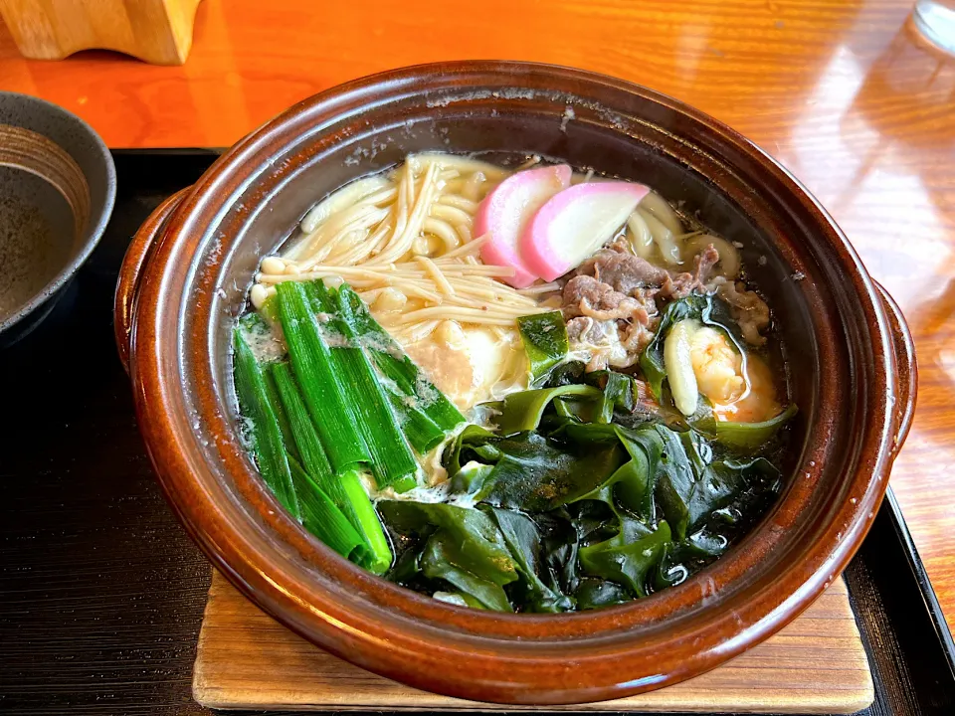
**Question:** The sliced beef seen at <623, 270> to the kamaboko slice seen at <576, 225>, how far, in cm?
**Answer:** 2.2

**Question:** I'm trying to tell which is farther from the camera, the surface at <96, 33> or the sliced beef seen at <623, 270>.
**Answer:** surface at <96, 33>

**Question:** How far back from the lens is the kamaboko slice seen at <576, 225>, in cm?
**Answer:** 28.3

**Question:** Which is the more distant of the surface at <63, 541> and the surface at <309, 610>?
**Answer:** surface at <63, 541>

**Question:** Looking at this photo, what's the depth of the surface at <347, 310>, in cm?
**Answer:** 26.0

